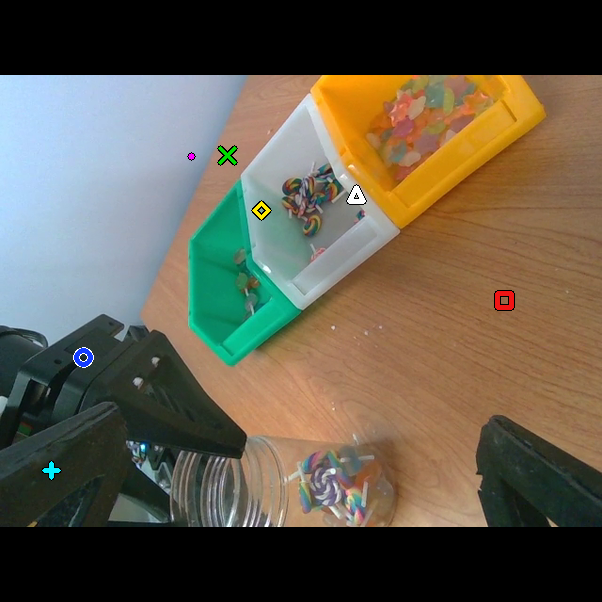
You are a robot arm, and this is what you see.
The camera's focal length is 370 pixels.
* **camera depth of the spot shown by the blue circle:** 16 cm
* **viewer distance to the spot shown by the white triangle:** 30 cm
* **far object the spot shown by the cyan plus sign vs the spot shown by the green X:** the spot shown by the green X
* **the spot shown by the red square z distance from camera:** 25 cm
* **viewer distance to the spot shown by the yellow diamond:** 40 cm
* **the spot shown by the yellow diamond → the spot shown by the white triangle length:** 14 cm
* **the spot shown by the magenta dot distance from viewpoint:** 80 cm
